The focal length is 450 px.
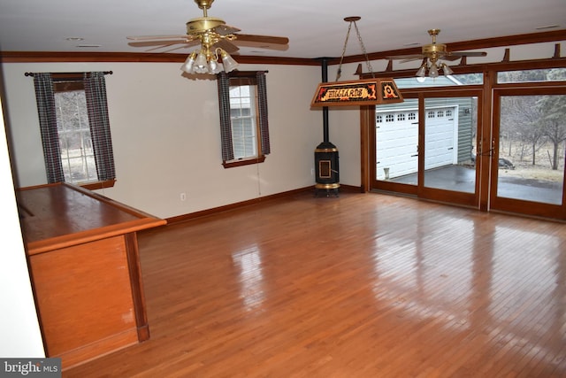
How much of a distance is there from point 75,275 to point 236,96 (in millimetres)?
4870

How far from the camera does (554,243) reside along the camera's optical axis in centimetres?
528

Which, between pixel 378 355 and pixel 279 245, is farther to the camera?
pixel 279 245

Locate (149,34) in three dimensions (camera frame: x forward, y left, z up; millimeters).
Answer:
(4637, 1386, 1592)

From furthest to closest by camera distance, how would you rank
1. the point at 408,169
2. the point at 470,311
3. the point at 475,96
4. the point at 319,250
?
the point at 408,169
the point at 475,96
the point at 319,250
the point at 470,311

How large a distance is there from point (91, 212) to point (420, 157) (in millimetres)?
5651

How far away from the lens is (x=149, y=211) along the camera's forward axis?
6551 mm

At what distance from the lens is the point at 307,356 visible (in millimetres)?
3184

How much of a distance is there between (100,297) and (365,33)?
395 centimetres

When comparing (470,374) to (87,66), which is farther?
(87,66)

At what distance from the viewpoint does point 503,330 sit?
11.2 ft

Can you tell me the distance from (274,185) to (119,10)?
5.02 m

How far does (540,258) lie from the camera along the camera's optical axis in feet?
15.8

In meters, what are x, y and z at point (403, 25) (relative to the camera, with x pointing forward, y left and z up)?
(4.70, -1.27, 1.72)

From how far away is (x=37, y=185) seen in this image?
5320 mm

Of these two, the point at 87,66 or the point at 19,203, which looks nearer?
the point at 19,203

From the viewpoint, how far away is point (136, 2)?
10.5 ft

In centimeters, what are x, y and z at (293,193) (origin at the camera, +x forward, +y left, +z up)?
(850, -19, -8)

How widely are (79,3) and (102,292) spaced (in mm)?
2054

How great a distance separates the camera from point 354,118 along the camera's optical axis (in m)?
8.33

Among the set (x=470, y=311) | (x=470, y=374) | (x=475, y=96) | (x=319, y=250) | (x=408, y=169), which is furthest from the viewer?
(x=408, y=169)

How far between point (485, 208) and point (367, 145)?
2393 millimetres

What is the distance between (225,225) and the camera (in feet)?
21.8
